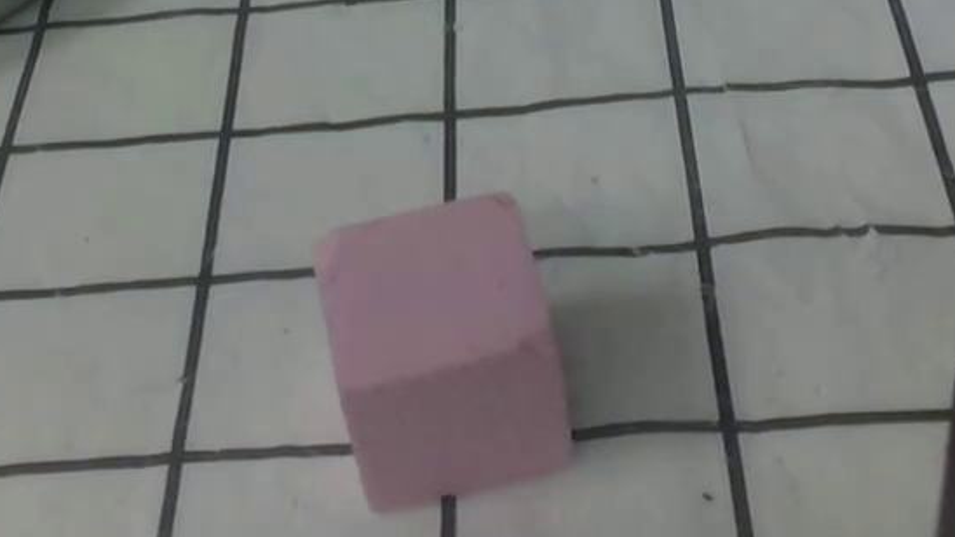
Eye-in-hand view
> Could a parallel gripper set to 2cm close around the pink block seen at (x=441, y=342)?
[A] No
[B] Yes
[A]
